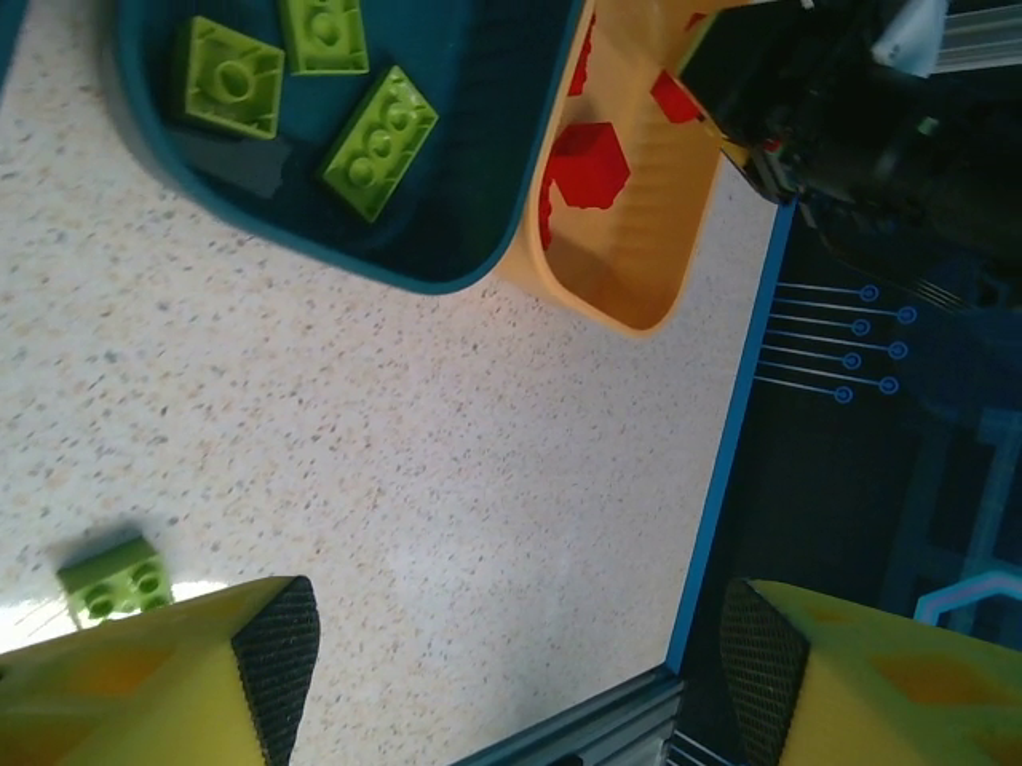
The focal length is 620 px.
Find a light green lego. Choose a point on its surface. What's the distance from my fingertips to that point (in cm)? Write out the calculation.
Where the fingertips would meet: at (519, 610), depth: about 9.3 cm
Light green lego: at (377, 147), depth: about 28.3 cm
Forward = object depth - fingertip depth = 28.3 - 9.3 = 19.0 cm
Right of the fingertips: about -6.2 cm
Down from the fingertips: about -14.1 cm
Straight-line distance = sqrt(forward^2 + right^2 + down^2) = sqrt(19.0^2 + (-6.2)^2 + (-14.1)^2) = 24.5 cm
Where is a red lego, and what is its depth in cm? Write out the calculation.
Location: (586, 166)
Edges: (589, 123), (589, 206)
Span in the image = 206 - 123 = 83 px
Real span: about 4.8 cm
Distance = focal length * real span / span in the image = 620 * 4.8 / 83 = 35.9 cm
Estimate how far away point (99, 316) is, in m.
0.226
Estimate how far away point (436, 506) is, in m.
0.372
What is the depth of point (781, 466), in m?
0.686
